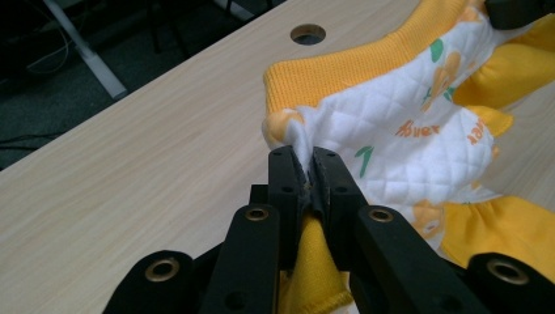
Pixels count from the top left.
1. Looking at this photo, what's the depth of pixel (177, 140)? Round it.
The depth is 31 centimetres.
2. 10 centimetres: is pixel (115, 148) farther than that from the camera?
yes
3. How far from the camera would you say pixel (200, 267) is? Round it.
About 6 centimetres from the camera.
